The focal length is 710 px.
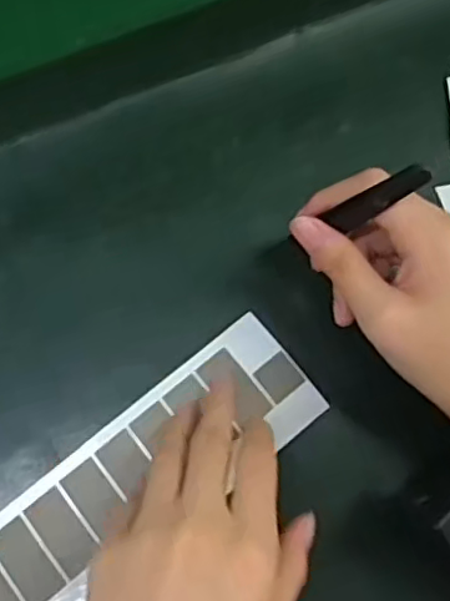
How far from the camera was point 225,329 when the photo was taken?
38.2cm

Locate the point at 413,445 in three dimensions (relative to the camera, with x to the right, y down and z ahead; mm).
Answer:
(93, 71, 370)

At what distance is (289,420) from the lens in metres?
0.372

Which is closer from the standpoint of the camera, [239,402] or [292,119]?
[239,402]

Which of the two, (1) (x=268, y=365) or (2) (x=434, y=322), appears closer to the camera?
(2) (x=434, y=322)

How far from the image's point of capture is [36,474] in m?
0.358

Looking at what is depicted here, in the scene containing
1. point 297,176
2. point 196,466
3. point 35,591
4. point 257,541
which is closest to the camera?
point 257,541

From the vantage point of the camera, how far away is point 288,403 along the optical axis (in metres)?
0.372

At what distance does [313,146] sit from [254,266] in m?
0.082

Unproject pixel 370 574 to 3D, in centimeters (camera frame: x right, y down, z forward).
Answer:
(7.2, 13.6, 37.5)

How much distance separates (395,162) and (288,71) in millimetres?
82

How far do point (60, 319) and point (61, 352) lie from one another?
1.7 centimetres

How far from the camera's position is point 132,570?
0.275 m

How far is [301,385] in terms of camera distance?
374mm

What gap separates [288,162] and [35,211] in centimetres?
14.6

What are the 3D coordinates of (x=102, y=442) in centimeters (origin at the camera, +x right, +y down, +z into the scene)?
(-6.2, 7.1, 36.4)

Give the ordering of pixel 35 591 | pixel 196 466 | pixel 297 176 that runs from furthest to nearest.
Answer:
pixel 297 176
pixel 35 591
pixel 196 466

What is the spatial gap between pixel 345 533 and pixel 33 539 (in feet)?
0.517

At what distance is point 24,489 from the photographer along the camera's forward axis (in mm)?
356

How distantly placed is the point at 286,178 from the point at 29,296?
158 millimetres

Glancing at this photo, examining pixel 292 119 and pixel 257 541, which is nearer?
pixel 257 541

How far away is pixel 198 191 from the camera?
38.9 centimetres

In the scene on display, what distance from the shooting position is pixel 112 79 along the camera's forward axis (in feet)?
1.351
